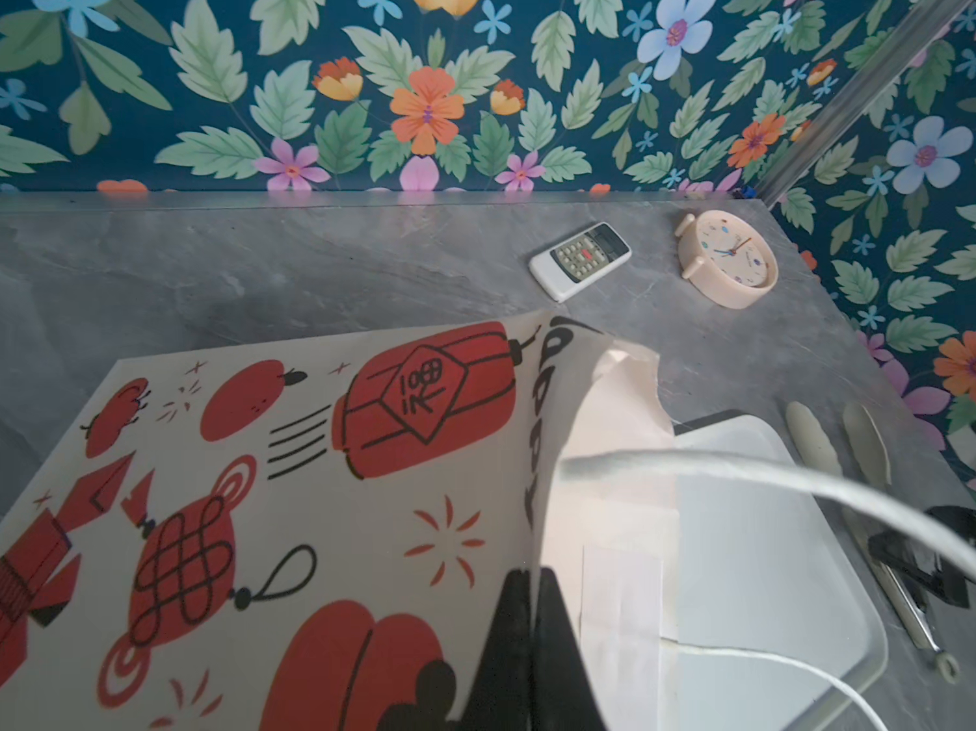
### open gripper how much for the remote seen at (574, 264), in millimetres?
~53 mm

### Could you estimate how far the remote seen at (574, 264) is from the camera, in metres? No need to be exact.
~0.47 m

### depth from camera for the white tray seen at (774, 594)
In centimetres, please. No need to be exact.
~37 cm

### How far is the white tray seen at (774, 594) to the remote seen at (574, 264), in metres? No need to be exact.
~0.34 m

